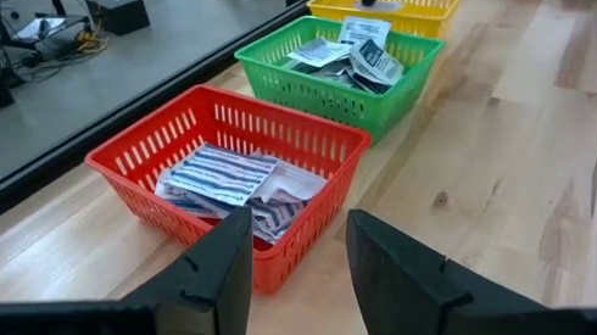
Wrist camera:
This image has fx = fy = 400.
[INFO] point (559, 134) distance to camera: 33.6 cm.
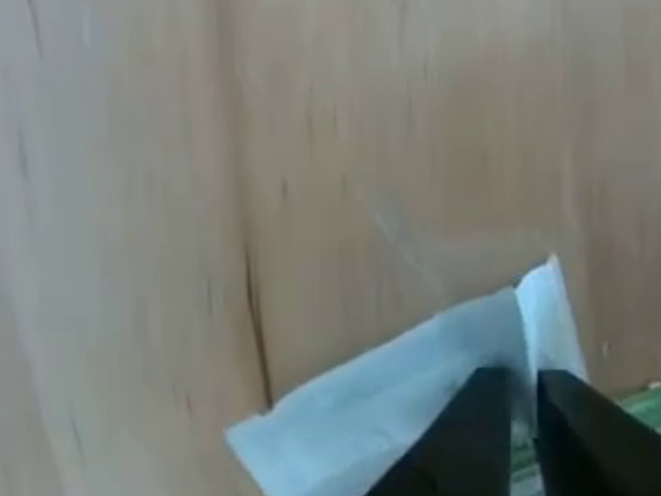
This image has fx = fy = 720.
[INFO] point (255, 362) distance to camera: 9.9 cm.
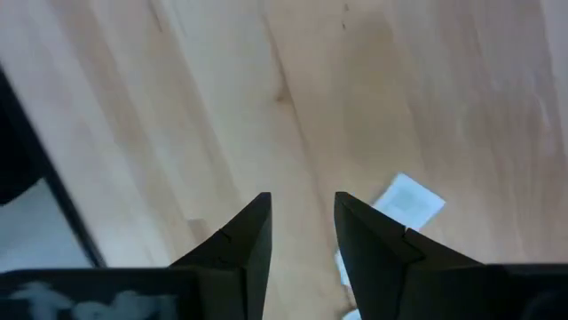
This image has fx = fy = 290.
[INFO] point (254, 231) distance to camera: 7.3 cm.
